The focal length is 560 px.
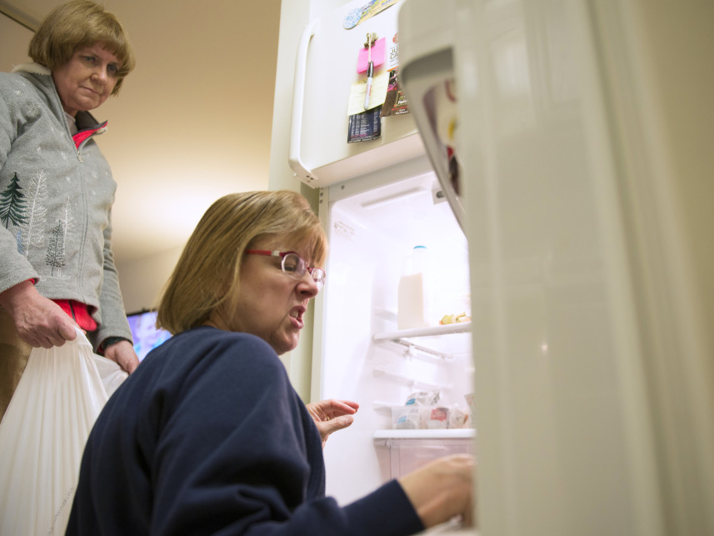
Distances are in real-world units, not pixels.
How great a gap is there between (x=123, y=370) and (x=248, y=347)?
0.80 metres

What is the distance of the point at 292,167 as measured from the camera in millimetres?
1414

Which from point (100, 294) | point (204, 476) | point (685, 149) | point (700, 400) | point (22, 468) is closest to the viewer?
point (700, 400)

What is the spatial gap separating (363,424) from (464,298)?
19.1 inches

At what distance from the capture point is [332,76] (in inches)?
56.6

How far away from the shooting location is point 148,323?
17.3 feet

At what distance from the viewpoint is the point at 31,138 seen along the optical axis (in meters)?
1.14

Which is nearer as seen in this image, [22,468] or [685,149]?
[685,149]

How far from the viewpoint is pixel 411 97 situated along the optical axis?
0.42m

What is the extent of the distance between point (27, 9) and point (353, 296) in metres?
2.20

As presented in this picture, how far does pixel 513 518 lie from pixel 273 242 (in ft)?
1.98

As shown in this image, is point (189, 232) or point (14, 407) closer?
point (14, 407)

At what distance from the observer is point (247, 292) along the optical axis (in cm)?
81

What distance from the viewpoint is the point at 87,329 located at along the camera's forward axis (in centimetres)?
119

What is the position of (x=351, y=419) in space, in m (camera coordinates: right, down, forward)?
(-0.01, 0.24, 0.90)

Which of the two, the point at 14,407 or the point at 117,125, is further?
the point at 117,125

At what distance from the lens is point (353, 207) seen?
1519 mm

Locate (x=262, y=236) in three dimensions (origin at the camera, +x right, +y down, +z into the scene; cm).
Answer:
(-14, -5, 83)

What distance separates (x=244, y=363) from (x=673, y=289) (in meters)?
0.36

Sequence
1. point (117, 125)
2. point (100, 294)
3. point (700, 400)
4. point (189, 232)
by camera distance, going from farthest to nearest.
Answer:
point (189, 232) → point (117, 125) → point (100, 294) → point (700, 400)

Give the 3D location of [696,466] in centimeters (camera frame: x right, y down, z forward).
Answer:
(16, 10, 27)

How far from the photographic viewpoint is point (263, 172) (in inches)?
164

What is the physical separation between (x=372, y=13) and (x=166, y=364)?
1.11 m
